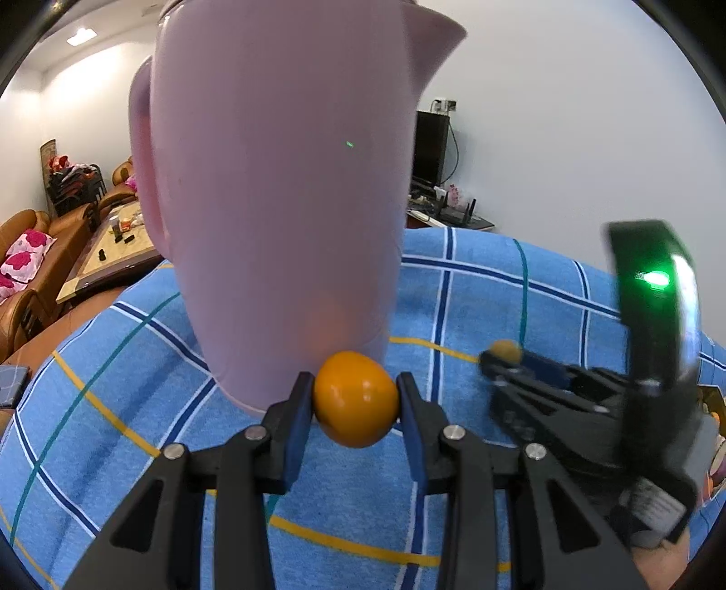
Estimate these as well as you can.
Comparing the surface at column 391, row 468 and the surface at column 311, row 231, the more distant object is the surface at column 391, row 468.
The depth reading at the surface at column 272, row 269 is 10cm.
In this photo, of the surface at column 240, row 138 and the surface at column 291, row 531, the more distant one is the surface at column 291, row 531.
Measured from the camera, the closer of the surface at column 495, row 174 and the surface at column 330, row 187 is the surface at column 330, row 187.
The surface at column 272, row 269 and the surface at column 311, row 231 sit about 2cm from each other.
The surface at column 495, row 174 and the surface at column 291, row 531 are 162cm apart.
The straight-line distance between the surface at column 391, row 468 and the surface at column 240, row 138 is 17cm.
